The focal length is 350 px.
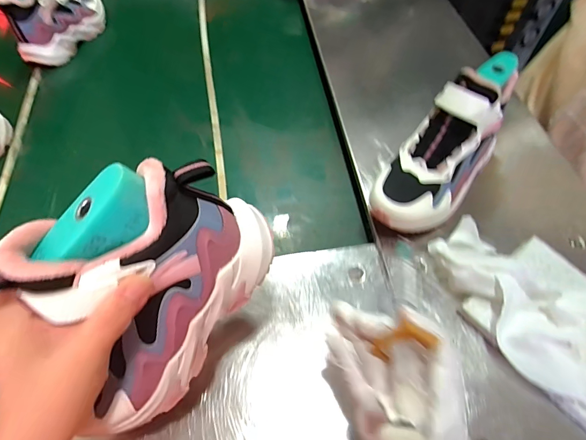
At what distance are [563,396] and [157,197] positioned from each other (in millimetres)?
388

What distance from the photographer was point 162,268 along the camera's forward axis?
9.21 inches

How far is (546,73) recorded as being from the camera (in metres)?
0.541

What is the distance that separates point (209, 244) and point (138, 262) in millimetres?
46

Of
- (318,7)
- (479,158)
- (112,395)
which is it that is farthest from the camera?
(318,7)

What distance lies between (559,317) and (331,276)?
8.94 inches

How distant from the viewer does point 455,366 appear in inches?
13.43

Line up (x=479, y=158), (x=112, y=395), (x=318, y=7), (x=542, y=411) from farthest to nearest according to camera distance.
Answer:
(x=318, y=7), (x=479, y=158), (x=542, y=411), (x=112, y=395)

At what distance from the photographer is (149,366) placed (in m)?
0.261

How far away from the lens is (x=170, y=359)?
26.8cm

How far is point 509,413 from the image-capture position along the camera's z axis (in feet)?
1.045

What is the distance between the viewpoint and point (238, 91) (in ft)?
2.089

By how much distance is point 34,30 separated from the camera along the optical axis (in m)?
0.630

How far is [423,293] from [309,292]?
12.8 centimetres

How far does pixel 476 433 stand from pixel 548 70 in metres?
0.540

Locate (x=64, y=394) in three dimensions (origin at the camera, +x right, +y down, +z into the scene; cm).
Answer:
(-13.7, 10.5, 21.5)

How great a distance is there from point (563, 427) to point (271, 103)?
58.1 cm

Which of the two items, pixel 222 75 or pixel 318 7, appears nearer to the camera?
pixel 222 75

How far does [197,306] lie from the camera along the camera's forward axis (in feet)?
0.861

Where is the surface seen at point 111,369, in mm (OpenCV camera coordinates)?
(-131, 108, 258)

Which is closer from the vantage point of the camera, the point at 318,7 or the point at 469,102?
the point at 469,102

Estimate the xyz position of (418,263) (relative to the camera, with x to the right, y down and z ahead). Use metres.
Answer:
(0.147, 0.051, 0.402)

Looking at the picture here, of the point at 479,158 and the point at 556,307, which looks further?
the point at 479,158
